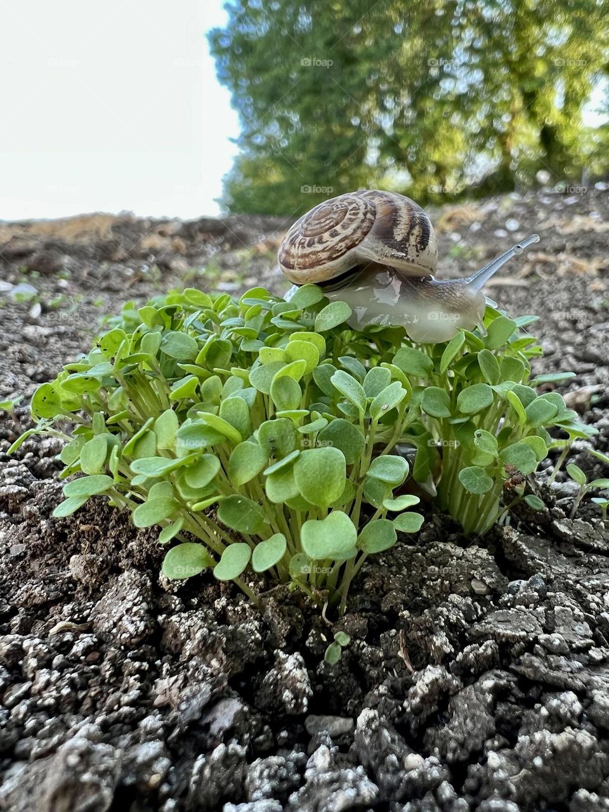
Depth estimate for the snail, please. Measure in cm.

14.0 cm from the camera.

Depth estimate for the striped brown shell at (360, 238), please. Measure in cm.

13.5 cm from the camera.

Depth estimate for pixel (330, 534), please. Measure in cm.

7.4 cm from the camera.

